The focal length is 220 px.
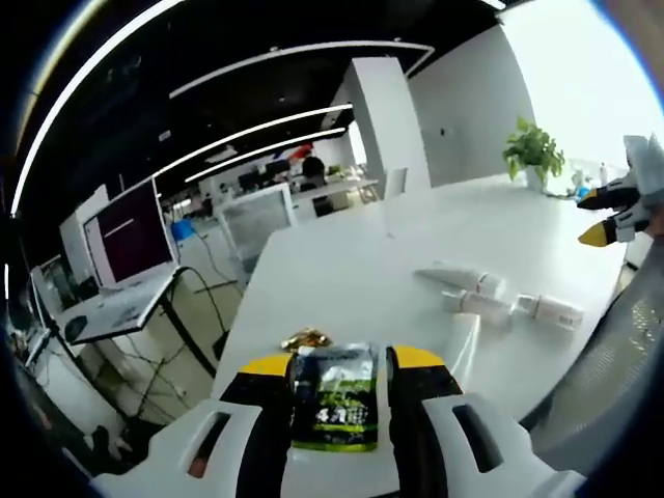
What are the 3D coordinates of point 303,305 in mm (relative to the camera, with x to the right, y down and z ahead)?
(-65, 112, 428)

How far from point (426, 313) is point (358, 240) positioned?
0.420 m

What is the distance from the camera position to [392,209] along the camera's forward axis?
3.237 ft

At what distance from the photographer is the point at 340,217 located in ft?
3.558

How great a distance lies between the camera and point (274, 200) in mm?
1208

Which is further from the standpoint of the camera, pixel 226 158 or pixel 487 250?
pixel 226 158

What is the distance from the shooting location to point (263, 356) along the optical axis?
0.311 m

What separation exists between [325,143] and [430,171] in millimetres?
2806

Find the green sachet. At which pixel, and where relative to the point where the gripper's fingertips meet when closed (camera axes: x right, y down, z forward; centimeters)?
(334, 398), offset (0.1, 12.2, 8.8)

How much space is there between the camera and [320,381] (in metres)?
0.242

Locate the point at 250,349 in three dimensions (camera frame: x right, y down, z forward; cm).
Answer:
(-14.7, 17.1, 33.2)

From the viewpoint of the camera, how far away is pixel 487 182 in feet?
3.722

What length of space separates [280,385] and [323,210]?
161.52 inches

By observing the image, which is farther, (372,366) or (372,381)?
(372,366)

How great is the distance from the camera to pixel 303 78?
3.075 metres

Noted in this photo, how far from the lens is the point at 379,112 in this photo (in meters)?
2.615

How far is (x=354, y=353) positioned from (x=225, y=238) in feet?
3.724

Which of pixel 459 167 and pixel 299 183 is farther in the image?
pixel 299 183
